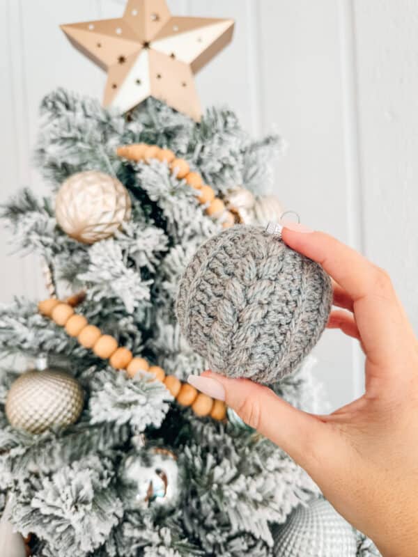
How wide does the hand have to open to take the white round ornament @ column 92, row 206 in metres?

Approx. 0.08 m

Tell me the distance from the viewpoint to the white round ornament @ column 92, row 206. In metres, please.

Approx. 0.60 m

